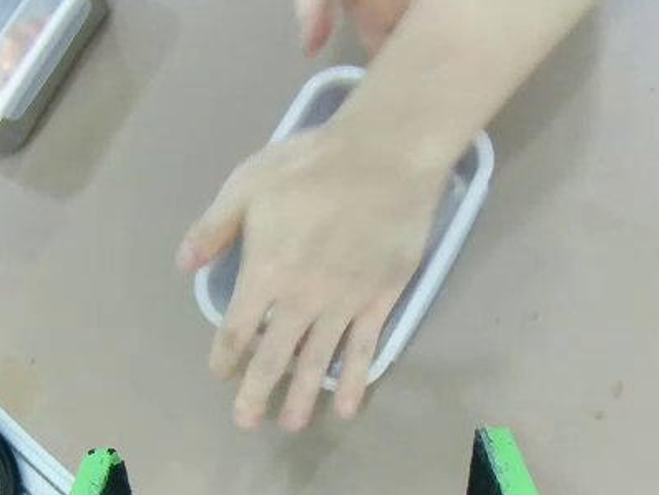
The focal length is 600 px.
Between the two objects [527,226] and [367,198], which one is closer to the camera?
[367,198]

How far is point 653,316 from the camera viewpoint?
1.280ft

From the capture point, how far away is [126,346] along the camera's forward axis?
43.2cm

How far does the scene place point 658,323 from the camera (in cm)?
38.9

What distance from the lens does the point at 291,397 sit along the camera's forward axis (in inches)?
14.10

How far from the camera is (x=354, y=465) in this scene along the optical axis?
0.395m

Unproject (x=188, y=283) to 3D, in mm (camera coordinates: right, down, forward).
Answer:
(-104, 26, 436)

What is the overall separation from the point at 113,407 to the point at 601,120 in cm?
43.1

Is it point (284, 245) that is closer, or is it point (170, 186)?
point (284, 245)

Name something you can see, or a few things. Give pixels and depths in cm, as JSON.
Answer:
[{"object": "orange-brown bread", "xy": [12, 42], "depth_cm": 46.5}]

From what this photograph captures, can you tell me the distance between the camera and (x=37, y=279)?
1.487 feet

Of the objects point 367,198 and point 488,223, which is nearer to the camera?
point 367,198

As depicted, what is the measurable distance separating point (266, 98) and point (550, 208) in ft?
0.748

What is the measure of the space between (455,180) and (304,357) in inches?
6.61

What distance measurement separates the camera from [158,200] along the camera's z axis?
0.453 m

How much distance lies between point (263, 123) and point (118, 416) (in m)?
0.248

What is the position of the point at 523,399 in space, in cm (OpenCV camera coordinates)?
(13.5, 10.2, 39.0)

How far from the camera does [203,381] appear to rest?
42.0cm
